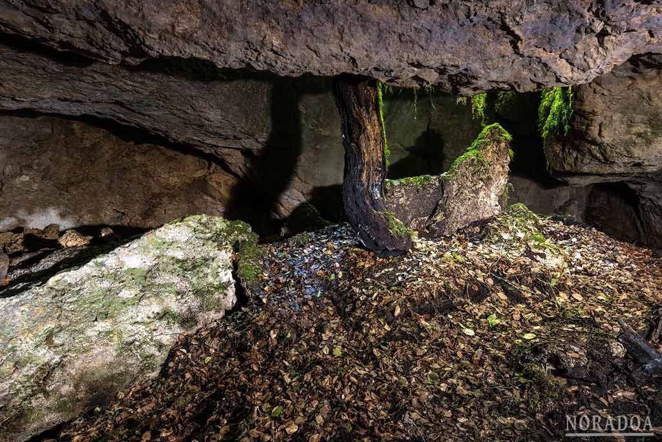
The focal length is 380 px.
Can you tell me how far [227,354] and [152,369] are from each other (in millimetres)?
753

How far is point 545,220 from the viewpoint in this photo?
20.0 ft

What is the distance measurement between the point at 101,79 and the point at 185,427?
428 centimetres

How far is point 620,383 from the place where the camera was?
126 inches

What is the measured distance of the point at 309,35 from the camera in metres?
3.21

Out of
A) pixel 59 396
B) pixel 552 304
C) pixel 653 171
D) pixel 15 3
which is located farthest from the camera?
pixel 653 171

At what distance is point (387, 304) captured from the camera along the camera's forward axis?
4.03m

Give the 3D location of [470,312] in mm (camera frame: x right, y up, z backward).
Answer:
(1448, -954, -3971)

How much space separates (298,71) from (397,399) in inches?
116

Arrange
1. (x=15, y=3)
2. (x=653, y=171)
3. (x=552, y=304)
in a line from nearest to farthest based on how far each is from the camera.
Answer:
1. (x=15, y=3)
2. (x=552, y=304)
3. (x=653, y=171)

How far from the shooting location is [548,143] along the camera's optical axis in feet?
19.5

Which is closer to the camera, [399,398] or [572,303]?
[399,398]

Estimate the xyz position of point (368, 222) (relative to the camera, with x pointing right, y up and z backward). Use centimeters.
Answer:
(47, -2, -479)

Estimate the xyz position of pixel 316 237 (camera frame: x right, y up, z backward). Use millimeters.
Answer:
(-211, -234, -5527)

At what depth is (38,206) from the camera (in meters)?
7.27

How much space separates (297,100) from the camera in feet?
22.2

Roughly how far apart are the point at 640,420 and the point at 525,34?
10.6ft

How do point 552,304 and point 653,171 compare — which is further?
point 653,171

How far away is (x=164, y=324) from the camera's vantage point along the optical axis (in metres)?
3.96

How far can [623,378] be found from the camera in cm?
324

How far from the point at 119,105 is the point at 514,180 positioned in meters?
7.15

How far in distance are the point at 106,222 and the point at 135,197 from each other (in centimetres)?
75
